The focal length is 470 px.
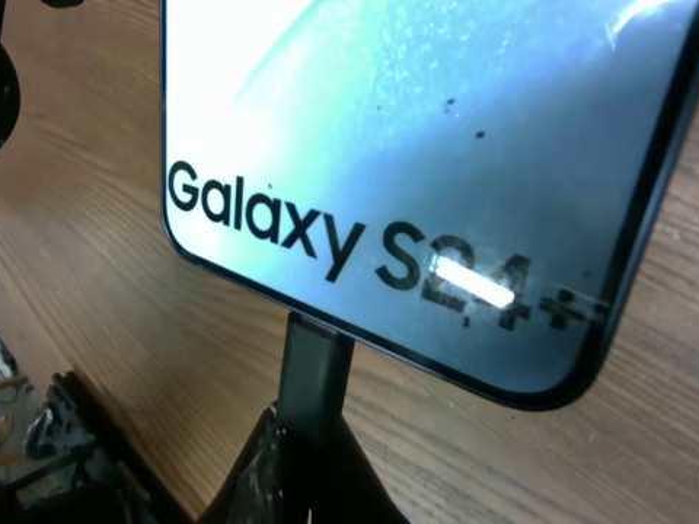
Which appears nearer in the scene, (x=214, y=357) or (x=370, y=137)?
(x=370, y=137)

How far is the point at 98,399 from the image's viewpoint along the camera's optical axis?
432 mm

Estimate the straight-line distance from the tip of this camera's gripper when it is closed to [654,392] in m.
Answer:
0.199

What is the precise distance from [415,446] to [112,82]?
0.428 meters

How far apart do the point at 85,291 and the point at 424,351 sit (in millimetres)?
475

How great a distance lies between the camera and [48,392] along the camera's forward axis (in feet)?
1.448

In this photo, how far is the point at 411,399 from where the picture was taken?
0.282 m

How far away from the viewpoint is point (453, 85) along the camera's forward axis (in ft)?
0.177

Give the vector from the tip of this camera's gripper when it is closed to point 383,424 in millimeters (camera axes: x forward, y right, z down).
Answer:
(196, 28, 65)

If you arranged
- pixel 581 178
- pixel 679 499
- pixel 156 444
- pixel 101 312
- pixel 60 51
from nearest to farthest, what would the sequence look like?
pixel 581 178, pixel 679 499, pixel 156 444, pixel 101 312, pixel 60 51

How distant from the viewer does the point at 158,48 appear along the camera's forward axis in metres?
0.416

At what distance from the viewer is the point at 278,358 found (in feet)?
1.083

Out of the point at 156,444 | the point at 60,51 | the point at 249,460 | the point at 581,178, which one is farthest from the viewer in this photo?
the point at 60,51

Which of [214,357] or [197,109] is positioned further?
[214,357]

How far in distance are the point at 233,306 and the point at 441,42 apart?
1.052 ft

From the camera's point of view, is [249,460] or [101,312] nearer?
[249,460]

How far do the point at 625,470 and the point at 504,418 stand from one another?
0.056 metres

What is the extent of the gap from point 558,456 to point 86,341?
1.365ft

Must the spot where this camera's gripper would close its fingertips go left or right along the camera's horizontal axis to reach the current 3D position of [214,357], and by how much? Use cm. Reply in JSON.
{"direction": "left", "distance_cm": 9.8}

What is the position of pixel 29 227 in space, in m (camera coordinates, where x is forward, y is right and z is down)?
(0.511, -0.366, -0.039)

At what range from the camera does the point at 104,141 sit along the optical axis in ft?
1.471

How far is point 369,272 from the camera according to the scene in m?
0.065

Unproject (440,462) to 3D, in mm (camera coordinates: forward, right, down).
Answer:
(272, 51, 114)

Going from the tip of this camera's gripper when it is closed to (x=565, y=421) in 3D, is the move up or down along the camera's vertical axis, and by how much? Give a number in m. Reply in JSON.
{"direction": "down", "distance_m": 0.045}

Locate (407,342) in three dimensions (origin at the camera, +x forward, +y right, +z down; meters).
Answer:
(0.065, 0.008, 0.011)

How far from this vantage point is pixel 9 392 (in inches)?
77.53
